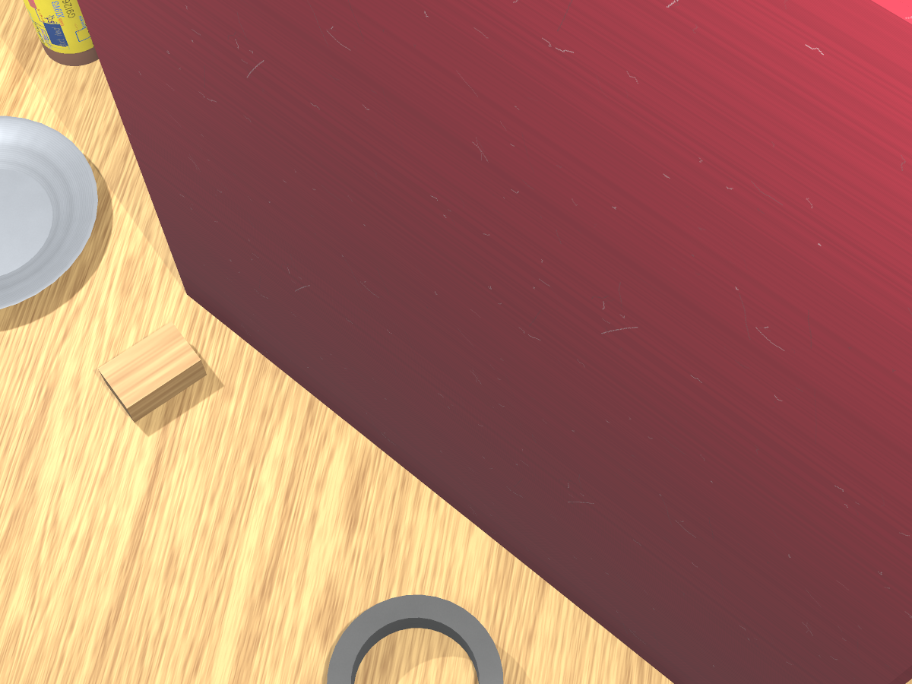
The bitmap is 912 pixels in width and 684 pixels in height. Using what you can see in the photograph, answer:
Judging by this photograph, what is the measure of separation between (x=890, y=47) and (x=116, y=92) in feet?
1.672

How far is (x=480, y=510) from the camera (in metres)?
0.852

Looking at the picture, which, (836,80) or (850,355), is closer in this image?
(836,80)

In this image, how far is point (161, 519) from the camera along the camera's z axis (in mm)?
886

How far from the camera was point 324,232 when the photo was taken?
0.685 metres

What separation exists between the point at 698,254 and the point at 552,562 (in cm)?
40.2

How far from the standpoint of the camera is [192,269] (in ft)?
2.959

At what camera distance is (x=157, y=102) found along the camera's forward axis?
714 millimetres

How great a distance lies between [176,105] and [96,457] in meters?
0.301

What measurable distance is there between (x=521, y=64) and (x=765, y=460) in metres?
0.189

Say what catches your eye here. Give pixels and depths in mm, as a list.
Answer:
- block (153, 372): 907 mm

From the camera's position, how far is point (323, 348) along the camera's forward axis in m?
0.830

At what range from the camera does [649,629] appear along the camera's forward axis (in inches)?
31.25

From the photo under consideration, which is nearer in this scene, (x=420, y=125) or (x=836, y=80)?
(x=836, y=80)

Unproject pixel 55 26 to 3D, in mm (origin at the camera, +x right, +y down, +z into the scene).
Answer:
(-292, -229, 1007)

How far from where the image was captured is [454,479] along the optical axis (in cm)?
84.1

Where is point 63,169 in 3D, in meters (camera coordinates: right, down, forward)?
(-0.281, -0.123, 0.991)

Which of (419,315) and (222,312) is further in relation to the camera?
(222,312)
